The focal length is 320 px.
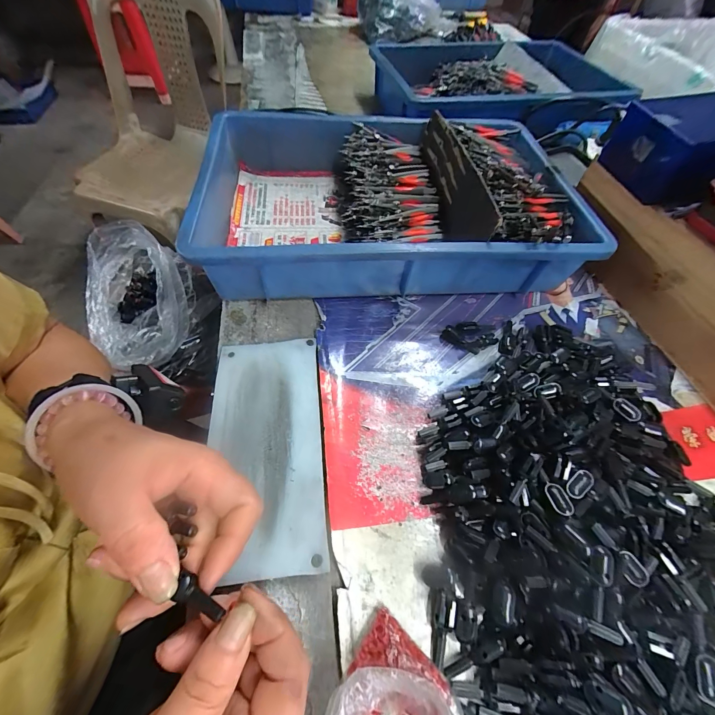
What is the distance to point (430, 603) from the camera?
8.76 inches

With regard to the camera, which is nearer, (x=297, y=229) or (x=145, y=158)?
(x=297, y=229)

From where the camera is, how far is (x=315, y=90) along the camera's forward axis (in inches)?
26.58

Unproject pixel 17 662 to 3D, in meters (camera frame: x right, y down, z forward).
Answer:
(-0.223, 0.200, 0.208)

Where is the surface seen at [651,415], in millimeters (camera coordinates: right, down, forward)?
(278, 55, 300)

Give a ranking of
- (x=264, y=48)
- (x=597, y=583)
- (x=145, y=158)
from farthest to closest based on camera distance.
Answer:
(x=145, y=158) → (x=264, y=48) → (x=597, y=583)

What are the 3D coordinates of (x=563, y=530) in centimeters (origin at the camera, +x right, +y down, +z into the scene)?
(14.4, 12.1, 22.1)

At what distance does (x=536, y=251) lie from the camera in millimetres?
314

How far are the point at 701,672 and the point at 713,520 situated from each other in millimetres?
115

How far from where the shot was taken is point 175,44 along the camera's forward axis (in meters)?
0.900

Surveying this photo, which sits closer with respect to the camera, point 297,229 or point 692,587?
point 692,587

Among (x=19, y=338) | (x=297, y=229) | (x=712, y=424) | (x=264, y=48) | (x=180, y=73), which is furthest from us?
(x=180, y=73)

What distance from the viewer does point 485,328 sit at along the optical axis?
351mm

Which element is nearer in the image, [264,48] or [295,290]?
[295,290]

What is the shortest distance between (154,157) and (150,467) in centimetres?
125.4

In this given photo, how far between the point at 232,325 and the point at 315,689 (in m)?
0.300

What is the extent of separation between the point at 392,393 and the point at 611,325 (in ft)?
0.918

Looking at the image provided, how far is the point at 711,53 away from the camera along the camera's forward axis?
2.629ft

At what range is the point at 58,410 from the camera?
0.687 feet

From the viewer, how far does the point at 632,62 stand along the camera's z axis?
67.4cm

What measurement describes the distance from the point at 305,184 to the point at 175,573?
0.490 meters

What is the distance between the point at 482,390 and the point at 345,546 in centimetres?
17.7

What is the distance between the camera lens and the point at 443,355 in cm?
33.5
